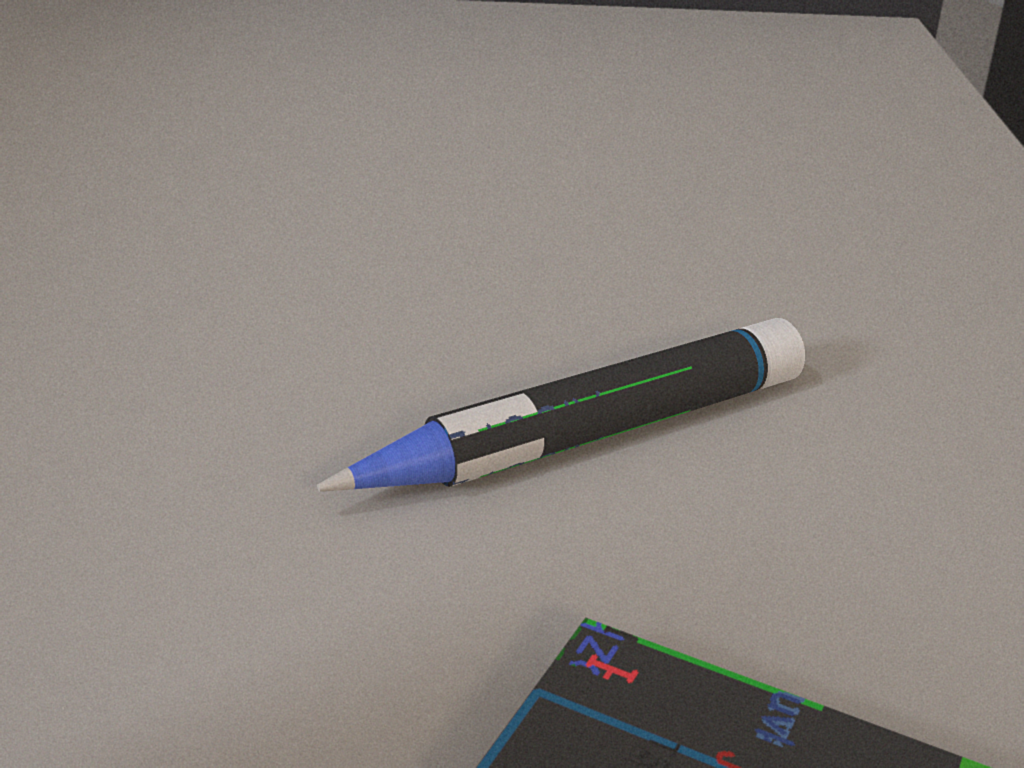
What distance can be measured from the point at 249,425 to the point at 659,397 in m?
0.109

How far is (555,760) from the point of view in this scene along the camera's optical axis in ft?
0.755

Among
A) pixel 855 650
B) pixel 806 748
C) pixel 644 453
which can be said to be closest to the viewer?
pixel 806 748

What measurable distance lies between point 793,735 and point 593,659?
0.133ft

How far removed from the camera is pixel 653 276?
1.399ft

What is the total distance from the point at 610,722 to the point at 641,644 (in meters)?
0.022

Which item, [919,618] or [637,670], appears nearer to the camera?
[637,670]

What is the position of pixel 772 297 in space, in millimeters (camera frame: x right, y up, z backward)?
(84, 28, -416)

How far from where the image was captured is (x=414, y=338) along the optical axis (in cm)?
38.6

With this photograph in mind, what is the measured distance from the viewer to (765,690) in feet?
0.809

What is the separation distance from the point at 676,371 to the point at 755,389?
0.030 metres

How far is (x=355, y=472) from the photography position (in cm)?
30.6

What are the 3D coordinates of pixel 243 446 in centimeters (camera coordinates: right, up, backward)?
(-7.0, -1.6, -33.5)

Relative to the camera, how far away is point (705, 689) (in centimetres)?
24.6

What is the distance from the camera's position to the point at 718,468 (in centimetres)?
33.2

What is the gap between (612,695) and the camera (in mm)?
244

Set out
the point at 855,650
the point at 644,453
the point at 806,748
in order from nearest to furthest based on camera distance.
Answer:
the point at 806,748 < the point at 855,650 < the point at 644,453

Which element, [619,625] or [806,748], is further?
[619,625]

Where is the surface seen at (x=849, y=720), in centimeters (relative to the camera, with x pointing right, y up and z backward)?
(6.3, -6.3, -24.0)

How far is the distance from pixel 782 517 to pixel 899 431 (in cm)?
5.6

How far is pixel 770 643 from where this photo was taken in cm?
27.6

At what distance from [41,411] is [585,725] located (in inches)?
7.31

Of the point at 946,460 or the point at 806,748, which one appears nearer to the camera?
the point at 806,748
